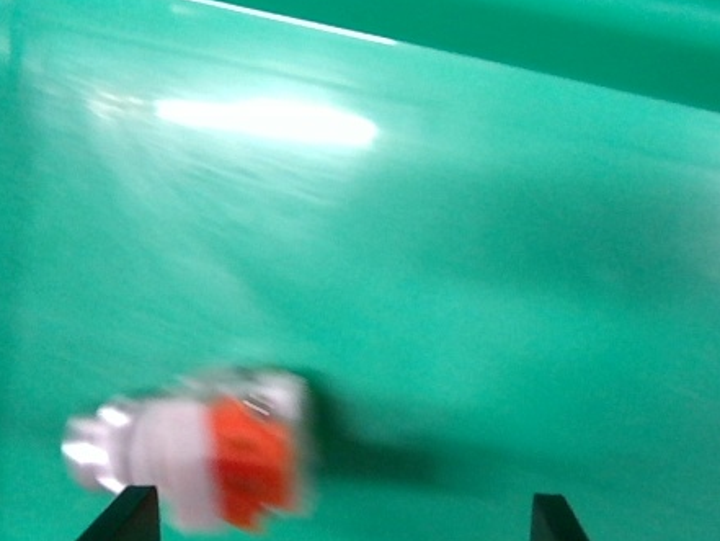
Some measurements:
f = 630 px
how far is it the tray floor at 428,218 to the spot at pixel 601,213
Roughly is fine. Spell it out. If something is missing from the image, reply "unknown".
Five centimetres.
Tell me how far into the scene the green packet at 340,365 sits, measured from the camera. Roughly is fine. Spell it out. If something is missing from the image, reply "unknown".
unknown
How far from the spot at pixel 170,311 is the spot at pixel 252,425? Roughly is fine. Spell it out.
Five centimetres.
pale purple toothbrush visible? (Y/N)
N.
